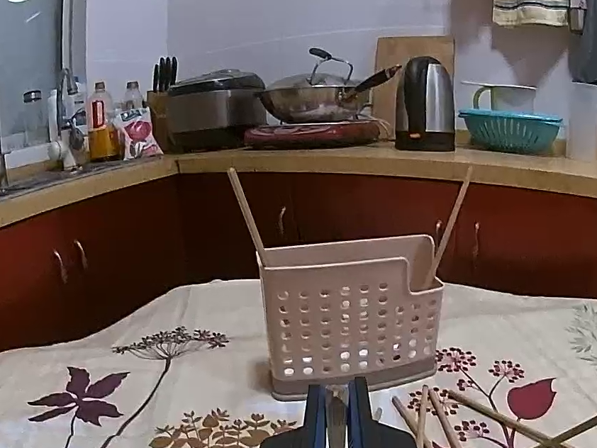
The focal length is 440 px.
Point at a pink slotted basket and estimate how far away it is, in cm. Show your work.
Pixel: (344, 309)
Endpoints: (266, 325), (441, 307)
Size in the image = √((441 − 266)² + (325 − 307)²) = 176 px
Real size ≈ 17.8 cm
Distance from the camera = focal length × real size / size in the image = 440 × 17.8 / 176 = 44.5 cm
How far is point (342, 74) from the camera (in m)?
1.027
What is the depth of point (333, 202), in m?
0.924
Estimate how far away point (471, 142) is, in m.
1.195
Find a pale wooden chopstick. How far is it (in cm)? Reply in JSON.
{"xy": [545, 440], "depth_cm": 35.5}
